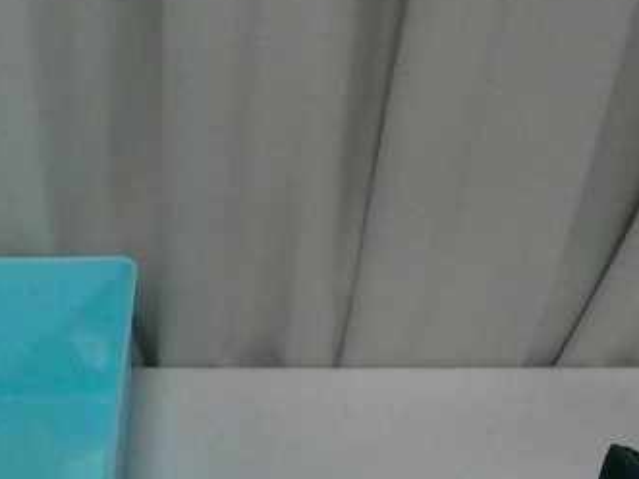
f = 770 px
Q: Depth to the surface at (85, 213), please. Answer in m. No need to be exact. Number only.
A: 0.46
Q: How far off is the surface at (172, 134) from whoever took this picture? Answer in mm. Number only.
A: 429
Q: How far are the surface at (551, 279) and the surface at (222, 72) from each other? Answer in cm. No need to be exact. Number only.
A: 26
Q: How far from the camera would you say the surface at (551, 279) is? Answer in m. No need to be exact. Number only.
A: 0.52
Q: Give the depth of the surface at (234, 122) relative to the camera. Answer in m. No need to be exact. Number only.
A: 0.43
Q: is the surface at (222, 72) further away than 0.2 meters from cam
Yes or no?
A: Yes
